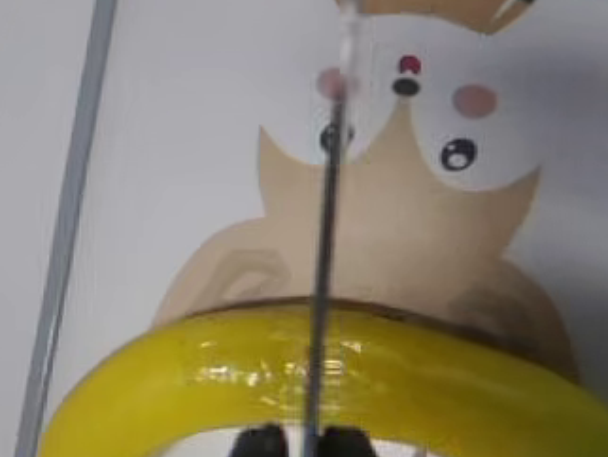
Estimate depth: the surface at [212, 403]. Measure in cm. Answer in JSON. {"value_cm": 27.4}
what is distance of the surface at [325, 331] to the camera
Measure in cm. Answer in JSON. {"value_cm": 27.0}
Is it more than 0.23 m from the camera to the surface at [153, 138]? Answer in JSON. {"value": true}
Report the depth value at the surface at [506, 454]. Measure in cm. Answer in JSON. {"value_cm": 25.5}
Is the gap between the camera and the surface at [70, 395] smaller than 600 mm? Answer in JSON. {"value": true}
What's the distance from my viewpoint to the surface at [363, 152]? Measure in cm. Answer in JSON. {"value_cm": 30.1}
